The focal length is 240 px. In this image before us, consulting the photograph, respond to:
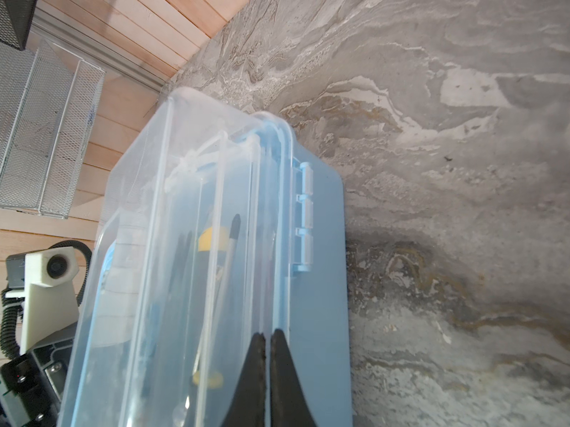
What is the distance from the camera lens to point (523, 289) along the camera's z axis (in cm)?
11.4

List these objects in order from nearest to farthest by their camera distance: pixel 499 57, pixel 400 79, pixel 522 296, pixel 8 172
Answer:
pixel 522 296 → pixel 499 57 → pixel 400 79 → pixel 8 172

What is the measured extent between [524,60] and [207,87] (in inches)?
15.49

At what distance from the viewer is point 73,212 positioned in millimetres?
570

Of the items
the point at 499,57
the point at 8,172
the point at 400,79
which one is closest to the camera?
the point at 499,57

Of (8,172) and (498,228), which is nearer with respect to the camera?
(498,228)

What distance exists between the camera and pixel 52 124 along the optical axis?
492 millimetres

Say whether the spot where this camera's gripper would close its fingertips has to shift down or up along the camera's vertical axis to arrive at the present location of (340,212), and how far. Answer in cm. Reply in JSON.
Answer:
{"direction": "up", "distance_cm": 5.0}

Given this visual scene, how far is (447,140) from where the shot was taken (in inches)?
5.66

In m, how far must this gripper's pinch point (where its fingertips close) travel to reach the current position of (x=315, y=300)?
0.043

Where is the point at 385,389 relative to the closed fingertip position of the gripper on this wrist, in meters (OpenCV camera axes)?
(0.065, 0.043, 0.046)

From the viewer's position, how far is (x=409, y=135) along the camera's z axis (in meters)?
0.158

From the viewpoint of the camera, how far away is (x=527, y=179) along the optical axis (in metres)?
0.120

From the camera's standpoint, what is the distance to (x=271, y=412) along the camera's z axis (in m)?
0.066

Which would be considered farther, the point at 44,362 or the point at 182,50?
the point at 182,50

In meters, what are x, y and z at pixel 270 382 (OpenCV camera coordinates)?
(-0.005, 0.050, 0.075)

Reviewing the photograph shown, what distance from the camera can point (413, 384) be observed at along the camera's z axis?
5.24 inches

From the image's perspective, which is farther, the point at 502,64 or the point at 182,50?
the point at 182,50

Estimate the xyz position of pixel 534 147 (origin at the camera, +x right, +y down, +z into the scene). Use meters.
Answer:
(0.113, -0.029, 0.120)

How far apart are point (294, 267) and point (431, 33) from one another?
165 mm

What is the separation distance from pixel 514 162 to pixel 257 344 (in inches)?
5.54

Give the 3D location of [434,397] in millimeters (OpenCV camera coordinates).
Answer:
(73, 85, 127)

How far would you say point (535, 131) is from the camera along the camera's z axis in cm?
12.1

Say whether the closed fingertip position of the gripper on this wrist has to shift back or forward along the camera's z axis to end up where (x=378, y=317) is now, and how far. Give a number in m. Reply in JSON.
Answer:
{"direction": "forward", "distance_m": 0.056}

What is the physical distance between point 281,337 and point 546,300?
0.111m

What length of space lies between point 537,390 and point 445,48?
0.546 feet

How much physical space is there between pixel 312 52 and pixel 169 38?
44.8cm
